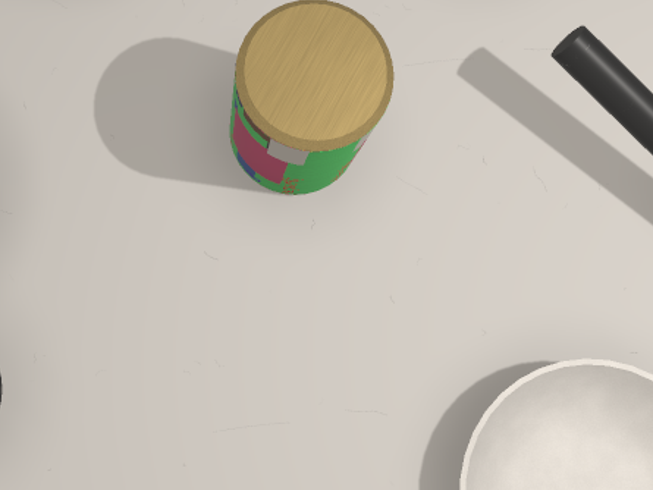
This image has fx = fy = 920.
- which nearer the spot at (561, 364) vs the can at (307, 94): the can at (307, 94)
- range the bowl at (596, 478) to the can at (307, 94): 26.7 cm
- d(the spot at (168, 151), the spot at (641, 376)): 28.3 cm
